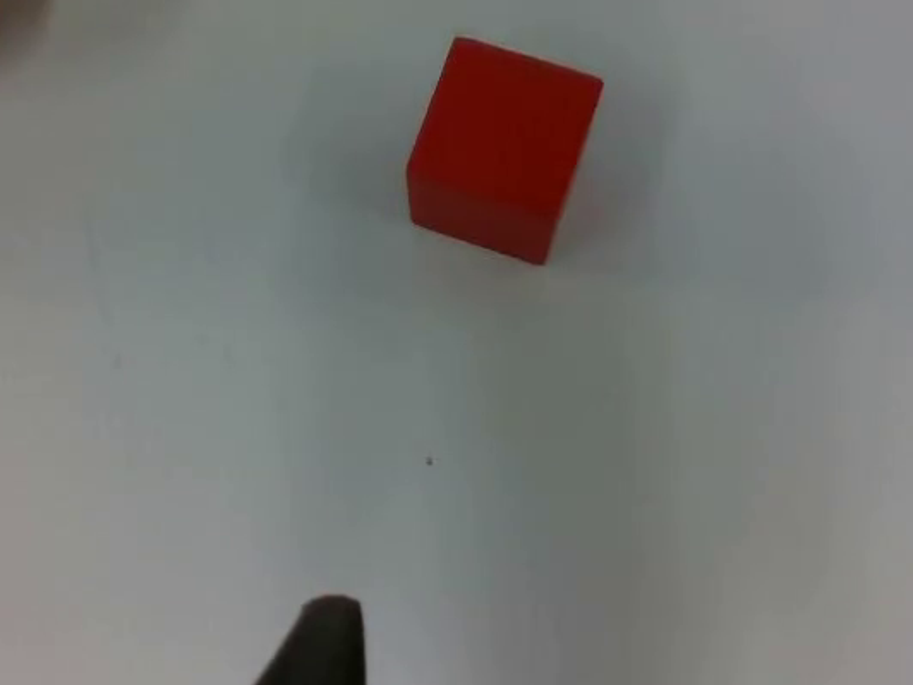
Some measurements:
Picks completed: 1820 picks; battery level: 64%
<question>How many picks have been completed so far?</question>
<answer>1820 picks</answer>
<question>Width across the red cube at column 501, row 148, please. (in cm) Leave out the unit.</question>
<answer>5.0</answer>
<question>Need depth of the red cube at column 501, row 148 from the camera. (in cm) Leave out the unit.</question>
<answer>32.2</answer>
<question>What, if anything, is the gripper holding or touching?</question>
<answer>Nothing visible</answer>
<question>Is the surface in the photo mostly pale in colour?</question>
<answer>Yes, it is</answer>
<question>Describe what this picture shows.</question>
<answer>A red cube sits on a plain whitish-grey surface, with a blurry dark shape poking in at the bottom edge.</answer>
